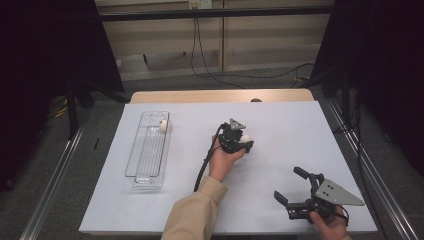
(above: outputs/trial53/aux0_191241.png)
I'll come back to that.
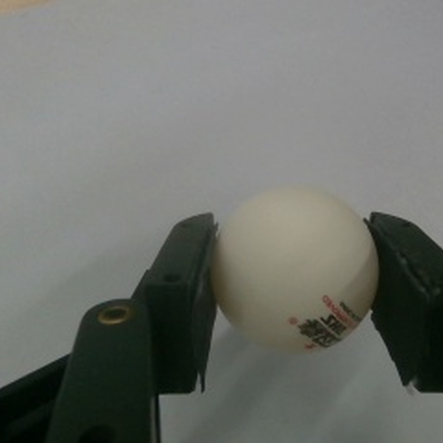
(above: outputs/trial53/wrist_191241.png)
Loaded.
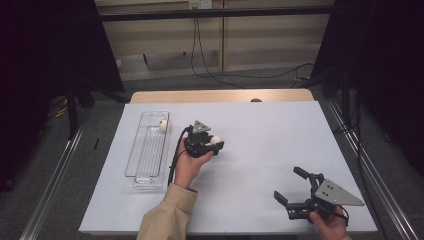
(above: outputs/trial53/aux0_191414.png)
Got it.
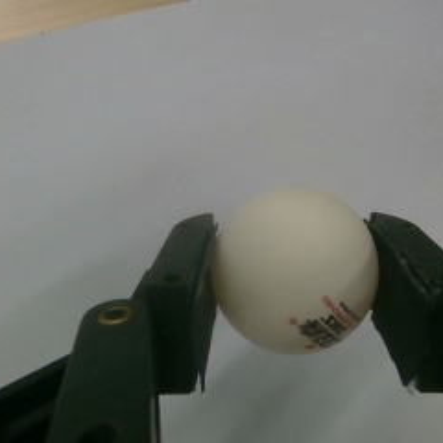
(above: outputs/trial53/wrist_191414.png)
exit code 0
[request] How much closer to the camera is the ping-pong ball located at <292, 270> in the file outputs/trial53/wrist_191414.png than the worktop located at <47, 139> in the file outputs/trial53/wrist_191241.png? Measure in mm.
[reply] 105
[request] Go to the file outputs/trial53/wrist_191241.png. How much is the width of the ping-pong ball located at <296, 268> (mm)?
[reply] 32
